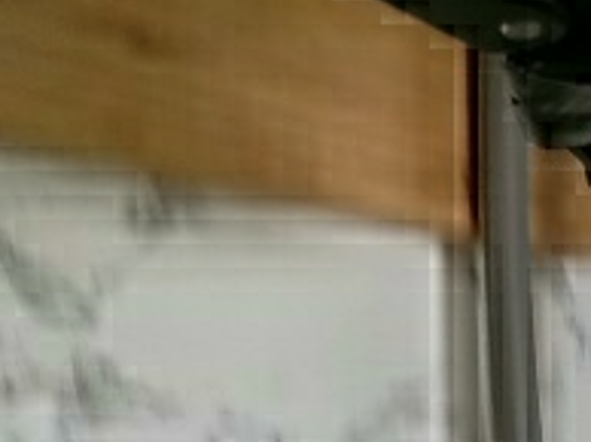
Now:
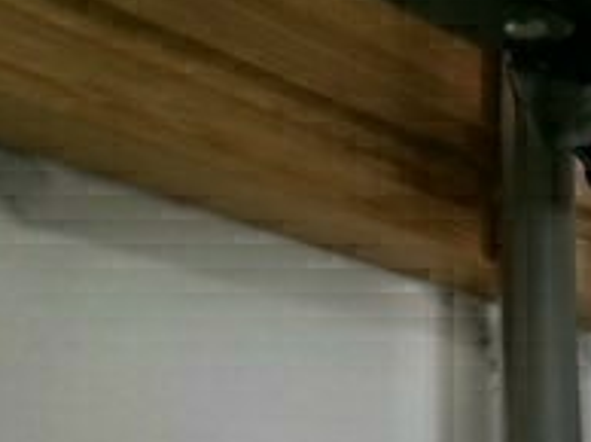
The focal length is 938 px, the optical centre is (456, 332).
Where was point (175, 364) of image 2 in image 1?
[289, 309]
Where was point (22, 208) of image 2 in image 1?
[199, 225]
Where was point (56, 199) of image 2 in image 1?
[215, 217]
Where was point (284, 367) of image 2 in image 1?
[350, 305]
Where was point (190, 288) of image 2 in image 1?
[293, 262]
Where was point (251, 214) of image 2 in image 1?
[326, 213]
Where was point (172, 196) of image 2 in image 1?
[279, 206]
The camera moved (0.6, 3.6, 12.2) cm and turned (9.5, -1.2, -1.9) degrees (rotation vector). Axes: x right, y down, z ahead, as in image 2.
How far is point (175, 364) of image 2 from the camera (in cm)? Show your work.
In image 1: (289, 309)
Lens distortion: small
Corrected for the turn = (289, 309) rotated by (-9.5, 1.2, 1.9) degrees = (306, 460)
Shift in x = 306 − 175 = 131 px
Pixels from centre = 306 − 456 = -150 px
Depth = (focal length × move right − pixels from centre × move ahead) / shift = (938 × 0.6 − (-150) × 12.2) / 131 = (562.8 − (-1830)) / 131 = 2392.8 / 131 = 18.3 cm
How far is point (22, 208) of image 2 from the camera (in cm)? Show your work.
In image 1: (199, 225)
Lens distortion: small
Corrected for the turn = (199, 225) rotated by (-9.5, 1.2, 1.9) degrees = (223, 373)
Shift in x = 223 − 22 = 201 px
Pixels from centre = 223 − 456 = -233 px
Depth = (focal length × move right − pixels from centre × move ahead) / shift = (938 × 0.6 − (-233) × 12.2) / 201 = (562.8 − (-2842.6)) / 201 = 3405.4 / 201 = 16.9 cm
